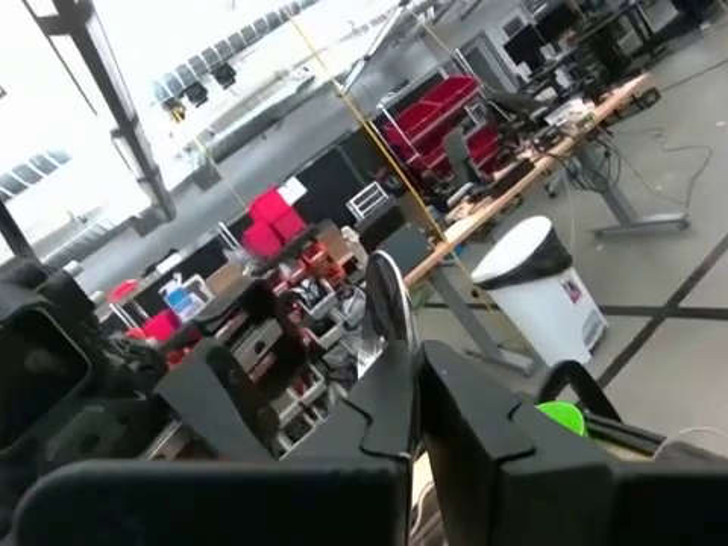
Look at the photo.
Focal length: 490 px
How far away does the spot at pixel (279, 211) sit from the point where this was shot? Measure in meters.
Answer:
2.200 m
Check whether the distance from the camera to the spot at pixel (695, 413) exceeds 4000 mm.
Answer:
Nope
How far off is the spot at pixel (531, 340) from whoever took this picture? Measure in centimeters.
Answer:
222.5 cm
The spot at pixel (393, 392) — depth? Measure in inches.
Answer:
3.1 in
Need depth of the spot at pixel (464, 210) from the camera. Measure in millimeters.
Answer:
2536 mm
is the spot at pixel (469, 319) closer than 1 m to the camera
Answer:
Nope
